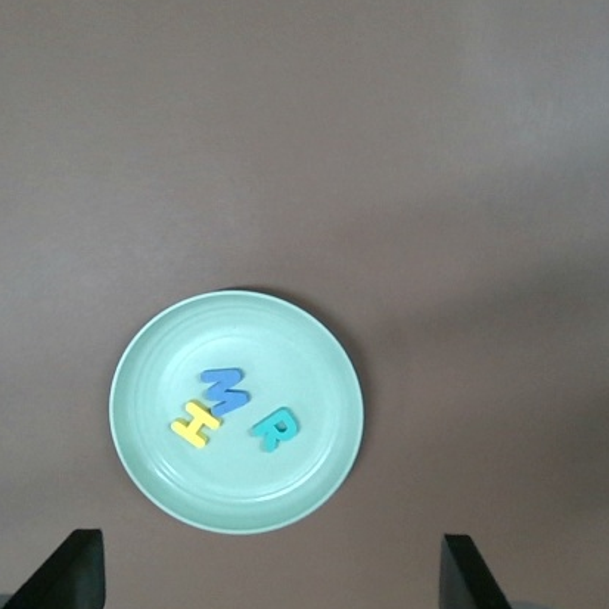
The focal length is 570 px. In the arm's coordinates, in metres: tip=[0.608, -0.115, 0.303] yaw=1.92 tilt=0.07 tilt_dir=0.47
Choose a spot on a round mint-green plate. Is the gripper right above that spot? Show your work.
Round mint-green plate: pixel (221, 487)
Going straight down, the gripper lands at: (294, 367)
Error right in the picture ≈ -0.063 m
Error up in the picture ≈ -0.103 m
Picture right, in the arm's axes = (cos(yaw), sin(yaw)) = (cos(1.92), sin(1.92)) = (-0.342, 0.940)
Picture up, in the arm's axes = (-sin(yaw), cos(yaw)) = (-0.940, -0.342)
Move = error right × picture right + error up × picture up = -0.063 × (-0.342, 0.940) + (-0.103) × (-0.940, -0.342) = (0.118, -0.024) m
Goal = tip + move = (0.608, -0.115) + (0.118, -0.024) = (0.726, -0.139) m
Distance to move = √(0.118² + (-0.024)²) = 0.120 m
Lined up (within 0.02 m)? 0.120 ≥ 0.02, so no
